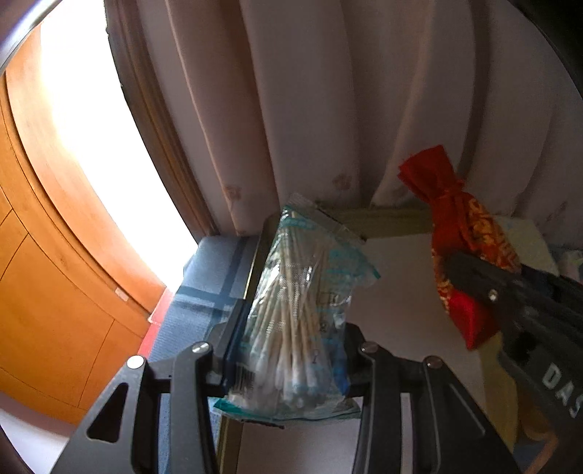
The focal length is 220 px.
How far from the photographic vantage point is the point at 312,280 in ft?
0.34

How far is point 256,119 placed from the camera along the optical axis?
0.16 meters

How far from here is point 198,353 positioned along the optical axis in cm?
7.2

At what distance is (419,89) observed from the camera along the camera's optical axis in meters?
0.11

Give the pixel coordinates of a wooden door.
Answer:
(47, 292)

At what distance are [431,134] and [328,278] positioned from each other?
0.16m

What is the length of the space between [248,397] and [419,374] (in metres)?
0.07

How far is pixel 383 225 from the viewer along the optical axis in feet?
0.75

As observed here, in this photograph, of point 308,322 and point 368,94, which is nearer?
point 308,322

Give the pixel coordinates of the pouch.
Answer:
(450, 226)

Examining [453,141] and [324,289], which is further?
[453,141]

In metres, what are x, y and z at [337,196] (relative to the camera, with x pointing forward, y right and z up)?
(0.224, 0.054, 0.055)

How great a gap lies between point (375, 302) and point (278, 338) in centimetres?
13.8

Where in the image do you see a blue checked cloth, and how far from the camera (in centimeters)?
(204,292), 24.5 centimeters

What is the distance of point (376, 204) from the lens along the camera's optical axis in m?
0.21

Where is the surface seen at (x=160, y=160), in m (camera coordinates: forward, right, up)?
(0.259, -0.176, 0.124)

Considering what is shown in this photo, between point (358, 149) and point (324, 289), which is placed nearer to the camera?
point (324, 289)

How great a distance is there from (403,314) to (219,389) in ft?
0.56

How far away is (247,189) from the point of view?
217 millimetres

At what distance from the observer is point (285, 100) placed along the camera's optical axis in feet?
0.46
